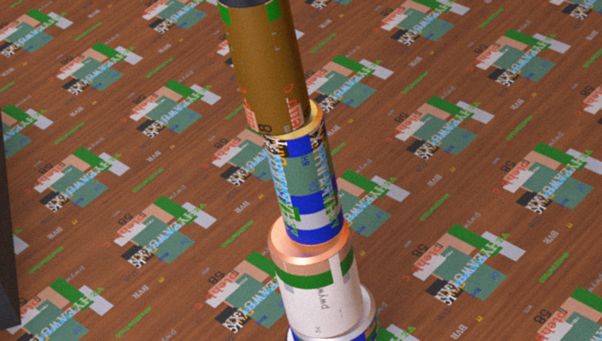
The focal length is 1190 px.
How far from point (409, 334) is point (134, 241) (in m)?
0.350

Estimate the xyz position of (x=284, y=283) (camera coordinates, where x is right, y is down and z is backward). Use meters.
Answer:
(-0.015, 0.102, -1.077)

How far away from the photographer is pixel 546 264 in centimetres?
122.9

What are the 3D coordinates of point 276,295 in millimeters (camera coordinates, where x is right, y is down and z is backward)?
(-26, 132, -1259)

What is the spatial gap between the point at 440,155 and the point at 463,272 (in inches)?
7.21

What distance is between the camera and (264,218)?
1348 millimetres

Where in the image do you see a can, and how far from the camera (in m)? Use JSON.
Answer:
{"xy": [317, 283], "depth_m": 1.059}

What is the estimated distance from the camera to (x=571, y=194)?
129.7 centimetres

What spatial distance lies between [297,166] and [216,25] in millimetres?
698

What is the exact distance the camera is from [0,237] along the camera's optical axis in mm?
1316

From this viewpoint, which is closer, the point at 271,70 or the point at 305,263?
the point at 271,70

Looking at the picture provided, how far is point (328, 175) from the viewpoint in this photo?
3.302ft

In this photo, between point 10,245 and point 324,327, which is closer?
point 324,327

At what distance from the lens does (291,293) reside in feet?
3.539

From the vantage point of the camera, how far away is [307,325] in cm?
110.3

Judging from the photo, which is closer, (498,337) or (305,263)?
(305,263)

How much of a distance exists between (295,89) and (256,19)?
78 mm

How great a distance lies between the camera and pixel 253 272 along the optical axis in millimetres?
1290
